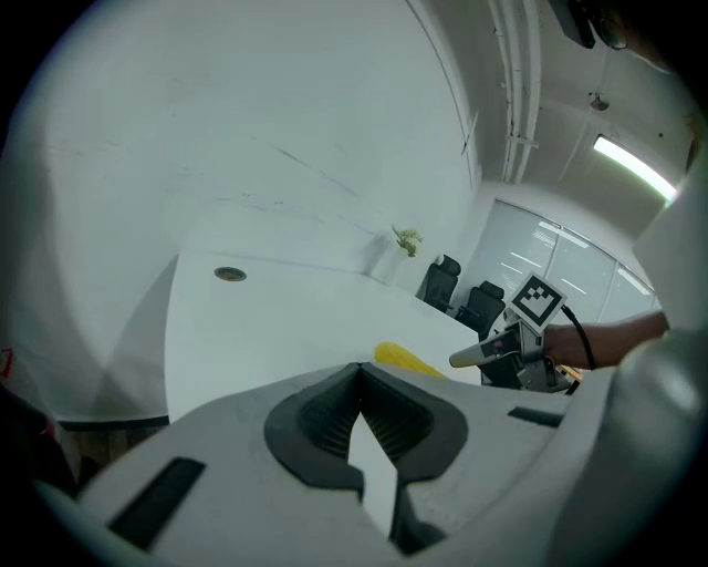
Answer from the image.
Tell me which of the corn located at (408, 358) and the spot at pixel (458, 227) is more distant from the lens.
the spot at pixel (458, 227)
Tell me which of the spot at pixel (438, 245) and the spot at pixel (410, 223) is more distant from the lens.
the spot at pixel (438, 245)
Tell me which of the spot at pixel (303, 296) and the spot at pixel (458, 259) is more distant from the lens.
the spot at pixel (458, 259)
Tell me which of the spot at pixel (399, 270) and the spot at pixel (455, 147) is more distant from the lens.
the spot at pixel (455, 147)
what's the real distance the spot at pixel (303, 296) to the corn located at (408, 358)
263 millimetres
